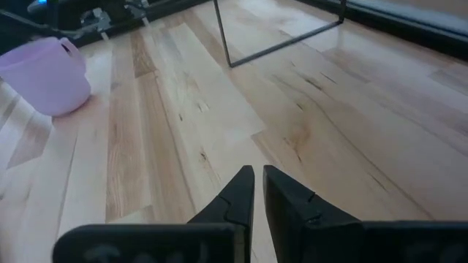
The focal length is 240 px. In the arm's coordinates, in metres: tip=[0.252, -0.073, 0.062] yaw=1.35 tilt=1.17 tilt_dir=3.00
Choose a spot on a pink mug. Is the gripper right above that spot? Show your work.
Pink mug: pixel (42, 72)
Going straight down, the gripper lands at: (270, 243)
Error right in the picture ≈ -0.277 m
Error up in the picture ≈ 0.213 m
Picture right, in the arm's axes = (cos(yaw), sin(yaw)) = (cos(1.35), sin(1.35)) = (0.219, 0.976)
Picture up, in the arm's axes = (-sin(yaw), cos(yaw)) = (-0.976, 0.219)
Move = error right * picture right + error up * picture up = -0.277 * (0.219, 0.976) + 0.213 * (-0.976, 0.219) = (-0.269, -0.224) m
Target = tip + move = (0.252, -0.073) + (-0.269, -0.224) = (-0.017, -0.297) m
Distance to move = sqrt((-0.269)^2 + (-0.224)^2) = 0.350 m
Lined up (within 0.02 m)? 0.350 >= 0.02, so no
